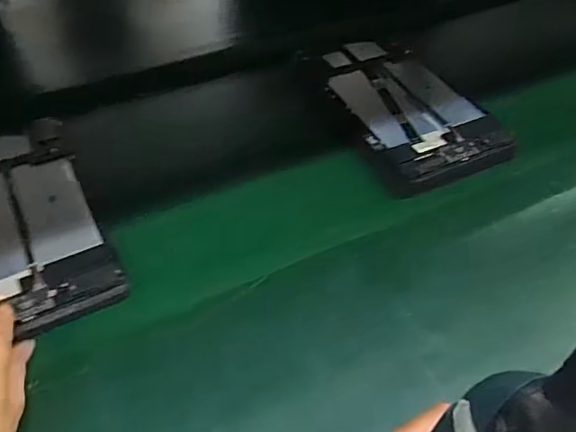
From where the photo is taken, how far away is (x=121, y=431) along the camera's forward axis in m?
0.355

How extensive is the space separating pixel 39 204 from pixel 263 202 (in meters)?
0.204

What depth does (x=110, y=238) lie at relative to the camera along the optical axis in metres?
0.450

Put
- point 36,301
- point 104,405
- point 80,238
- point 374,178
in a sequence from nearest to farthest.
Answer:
point 104,405 → point 36,301 → point 80,238 → point 374,178

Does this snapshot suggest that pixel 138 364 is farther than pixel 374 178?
No

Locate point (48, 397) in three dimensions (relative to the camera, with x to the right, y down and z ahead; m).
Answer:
(-0.167, 0.126, 0.363)

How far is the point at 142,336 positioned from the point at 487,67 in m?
0.787

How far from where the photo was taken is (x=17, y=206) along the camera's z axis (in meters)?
0.472

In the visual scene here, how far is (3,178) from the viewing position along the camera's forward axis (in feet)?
1.617

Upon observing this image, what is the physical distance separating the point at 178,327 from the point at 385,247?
0.624 ft

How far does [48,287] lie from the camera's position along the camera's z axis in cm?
41.3

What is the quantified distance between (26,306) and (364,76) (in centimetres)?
41.9

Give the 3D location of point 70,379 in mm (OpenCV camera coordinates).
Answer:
(-156, 117, 374)

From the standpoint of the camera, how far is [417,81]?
594 millimetres

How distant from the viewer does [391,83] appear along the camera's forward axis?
0.592 metres

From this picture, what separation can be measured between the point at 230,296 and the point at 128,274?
87mm

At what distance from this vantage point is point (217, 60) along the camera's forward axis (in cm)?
64.7

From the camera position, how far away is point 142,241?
0.445 meters

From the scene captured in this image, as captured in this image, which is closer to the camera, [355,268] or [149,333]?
[149,333]

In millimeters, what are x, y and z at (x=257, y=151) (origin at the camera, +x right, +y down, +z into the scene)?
(-35, -74, 603)

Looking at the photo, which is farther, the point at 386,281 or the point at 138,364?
the point at 386,281

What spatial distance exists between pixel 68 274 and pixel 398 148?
0.325m

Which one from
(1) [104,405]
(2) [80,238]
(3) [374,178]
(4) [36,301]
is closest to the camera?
(1) [104,405]
